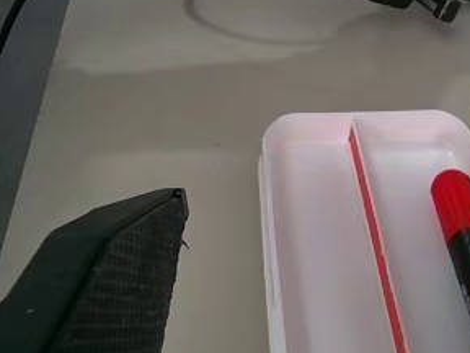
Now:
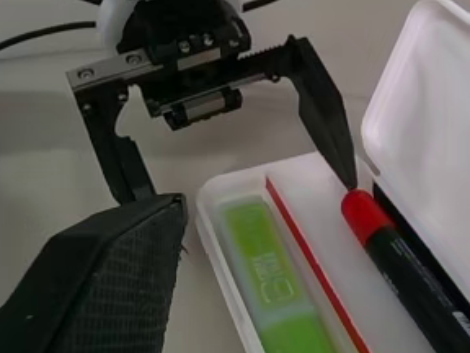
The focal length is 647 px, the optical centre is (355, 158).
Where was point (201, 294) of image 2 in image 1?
[241, 251]
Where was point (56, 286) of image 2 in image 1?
on the gripper
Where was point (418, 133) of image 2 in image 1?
out of view
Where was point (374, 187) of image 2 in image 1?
out of view
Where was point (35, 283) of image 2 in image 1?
on the gripper
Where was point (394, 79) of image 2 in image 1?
out of view
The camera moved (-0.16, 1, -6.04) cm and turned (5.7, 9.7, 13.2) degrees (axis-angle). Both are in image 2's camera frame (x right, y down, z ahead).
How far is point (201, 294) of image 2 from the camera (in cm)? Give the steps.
Same point in image 1: (241, 251)
Lens distortion: small
Corrected for the turn = (241, 251) rotated by (-5.7, -9.7, -13.2) degrees = (155, 361)
Shift in y = 361 - 294 = 67 px
Pixels from centre = 361 - 158 = 203 px
Depth = (focal length * move down - pixels from centre * move ahead) / shift = (647 * 1 - 203 * (-6.04)) / 67 = (647 - (-1226.12)) / 67 = 1873.12 / 67 = 28.0 cm
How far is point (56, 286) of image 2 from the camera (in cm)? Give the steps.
Same point in image 1: it moves with the camera, so can't triangulate
Estimated depth ~ 6.7 cm
